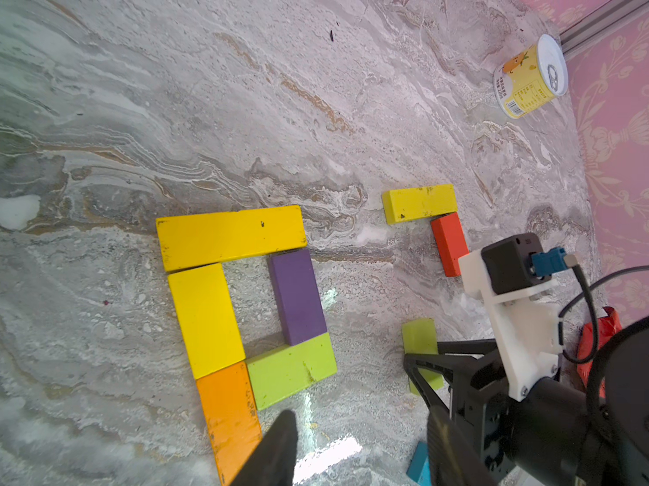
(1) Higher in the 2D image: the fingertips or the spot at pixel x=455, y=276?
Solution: The spot at pixel x=455, y=276 is higher in the 2D image.
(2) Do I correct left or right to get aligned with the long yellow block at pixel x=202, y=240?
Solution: left
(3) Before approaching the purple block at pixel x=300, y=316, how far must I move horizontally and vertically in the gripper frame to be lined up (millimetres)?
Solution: You'd move 44 millimetres left and 42 millimetres down.
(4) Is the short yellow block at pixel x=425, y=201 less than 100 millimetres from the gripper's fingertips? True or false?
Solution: false
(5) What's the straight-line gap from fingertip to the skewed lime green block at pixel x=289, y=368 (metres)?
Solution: 0.120 metres, roughly.
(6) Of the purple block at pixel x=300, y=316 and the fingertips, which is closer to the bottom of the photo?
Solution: The fingertips are closer to the bottom edge than the purple block at pixel x=300, y=316.
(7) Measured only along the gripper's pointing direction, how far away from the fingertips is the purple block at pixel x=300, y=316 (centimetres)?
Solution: It's 10.7 centimetres.
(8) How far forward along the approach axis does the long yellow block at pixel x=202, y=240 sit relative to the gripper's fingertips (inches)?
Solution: Approx. 4.1 inches.
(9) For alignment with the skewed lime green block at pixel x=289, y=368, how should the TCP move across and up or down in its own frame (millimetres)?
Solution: You'd move 50 millimetres left and 67 millimetres down.
